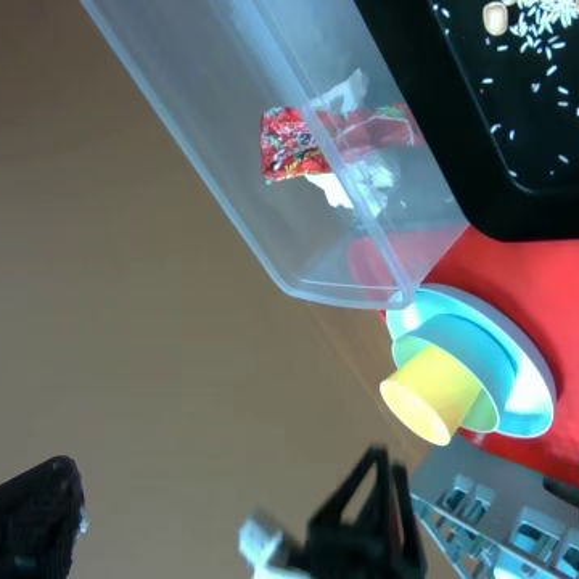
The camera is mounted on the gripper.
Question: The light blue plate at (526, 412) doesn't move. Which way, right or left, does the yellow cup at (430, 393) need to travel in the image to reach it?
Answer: right

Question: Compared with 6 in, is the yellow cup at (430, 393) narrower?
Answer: yes

